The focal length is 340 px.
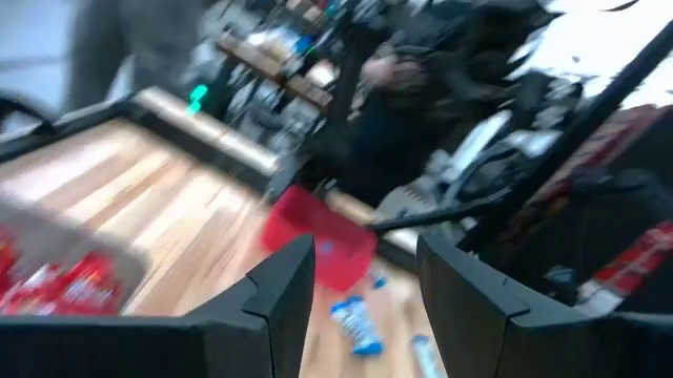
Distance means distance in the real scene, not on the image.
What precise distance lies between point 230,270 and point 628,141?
2.31 metres

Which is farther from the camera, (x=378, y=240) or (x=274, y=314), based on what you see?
(x=378, y=240)

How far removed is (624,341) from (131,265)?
14.77 inches

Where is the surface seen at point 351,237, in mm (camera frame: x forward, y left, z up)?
(652, -25, -88)

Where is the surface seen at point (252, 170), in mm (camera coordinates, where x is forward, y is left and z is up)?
(713, 179, 45)

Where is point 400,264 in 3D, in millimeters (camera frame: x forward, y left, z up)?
(736, -133, -156)

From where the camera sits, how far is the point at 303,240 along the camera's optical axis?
0.316 feet

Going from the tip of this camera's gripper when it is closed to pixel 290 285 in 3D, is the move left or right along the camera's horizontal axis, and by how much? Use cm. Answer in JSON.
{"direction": "left", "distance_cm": 2.0}

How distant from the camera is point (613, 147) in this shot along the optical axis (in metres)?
2.08

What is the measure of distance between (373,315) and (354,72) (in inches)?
17.05

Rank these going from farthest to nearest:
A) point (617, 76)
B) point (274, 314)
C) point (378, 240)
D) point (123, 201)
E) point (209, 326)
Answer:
point (378, 240) → point (617, 76) → point (123, 201) → point (274, 314) → point (209, 326)

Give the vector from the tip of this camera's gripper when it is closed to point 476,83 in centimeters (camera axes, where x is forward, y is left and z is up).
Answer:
(22.1, -12.5, 12.5)

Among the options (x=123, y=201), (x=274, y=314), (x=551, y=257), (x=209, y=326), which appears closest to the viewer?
(x=209, y=326)

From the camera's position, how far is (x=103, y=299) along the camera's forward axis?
0.29 m

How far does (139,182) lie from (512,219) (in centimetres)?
67.0

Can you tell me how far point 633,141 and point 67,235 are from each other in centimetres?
244.5

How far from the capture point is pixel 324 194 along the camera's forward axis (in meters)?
0.70

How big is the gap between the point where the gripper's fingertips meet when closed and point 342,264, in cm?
44.0

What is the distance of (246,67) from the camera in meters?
1.64

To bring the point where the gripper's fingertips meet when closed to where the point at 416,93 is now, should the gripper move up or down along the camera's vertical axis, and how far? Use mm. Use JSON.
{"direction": "up", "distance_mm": 125}

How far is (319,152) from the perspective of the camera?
616mm

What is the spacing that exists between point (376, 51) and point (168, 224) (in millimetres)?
463

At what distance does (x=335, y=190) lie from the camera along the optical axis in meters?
0.86

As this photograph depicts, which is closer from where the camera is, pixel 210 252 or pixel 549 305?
pixel 549 305

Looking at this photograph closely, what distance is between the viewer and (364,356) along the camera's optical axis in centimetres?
48.9

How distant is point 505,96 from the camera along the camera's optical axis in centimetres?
32.1

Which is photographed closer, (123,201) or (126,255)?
(126,255)
